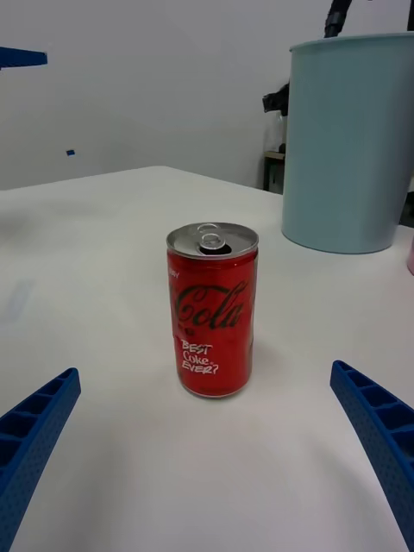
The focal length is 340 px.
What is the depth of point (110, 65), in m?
1.258
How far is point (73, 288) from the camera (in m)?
0.350
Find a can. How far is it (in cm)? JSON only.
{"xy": [211, 280], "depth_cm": 17.4}
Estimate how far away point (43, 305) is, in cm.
32.2
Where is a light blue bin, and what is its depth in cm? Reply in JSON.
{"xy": [349, 159], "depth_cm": 36.0}
